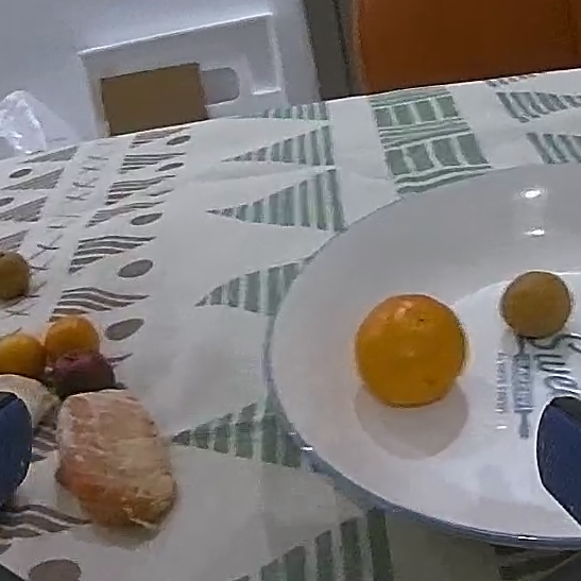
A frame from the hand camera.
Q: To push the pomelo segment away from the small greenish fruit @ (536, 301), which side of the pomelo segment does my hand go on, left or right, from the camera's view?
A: right
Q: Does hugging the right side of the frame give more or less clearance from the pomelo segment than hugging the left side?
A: more
